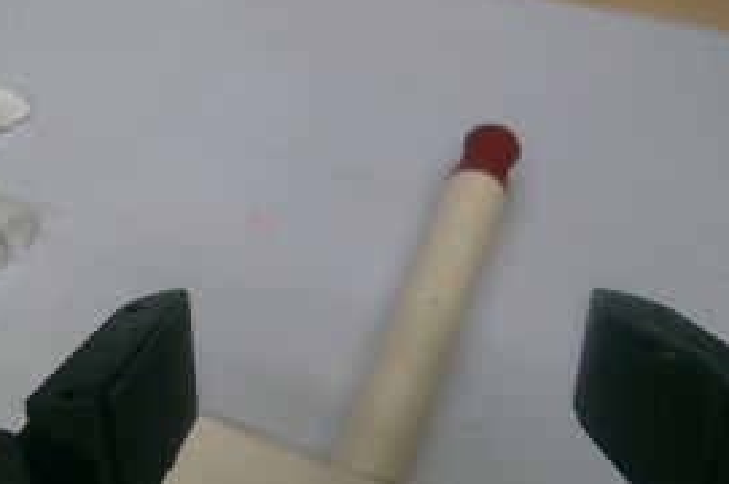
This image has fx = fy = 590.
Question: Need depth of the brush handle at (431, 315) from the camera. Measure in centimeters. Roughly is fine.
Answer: ~20 cm.

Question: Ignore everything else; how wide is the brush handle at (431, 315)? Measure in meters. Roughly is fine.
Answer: ~0.02 m.

